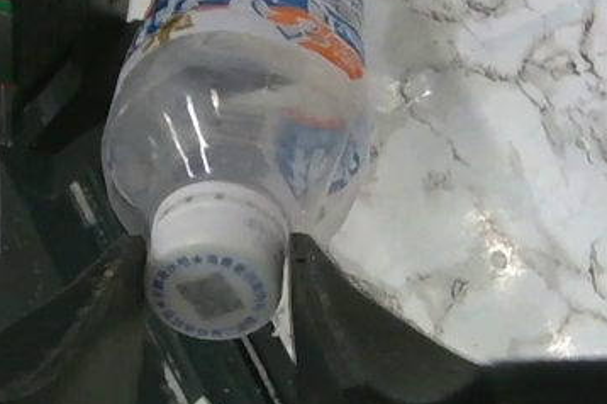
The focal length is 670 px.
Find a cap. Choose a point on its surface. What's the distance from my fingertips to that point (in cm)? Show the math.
Where the fingertips would meet: pixel (218, 248), depth ≈ 14.9 cm
Cap: pixel (216, 257), depth ≈ 13.3 cm
Forward = object depth − fingertip depth = 13.3 − 14.9 = -1.6 cm
Right of the fingertips ≈ 0.0 cm
Down from the fingertips ≈ 0.0 cm
Straight-line distance = √(forward² + right² + down²) = √((-1.6)² + 0.0² + 0.0²) = 1.6 cm
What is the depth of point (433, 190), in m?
0.37
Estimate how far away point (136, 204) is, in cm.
16.8
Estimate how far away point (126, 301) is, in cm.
11.6
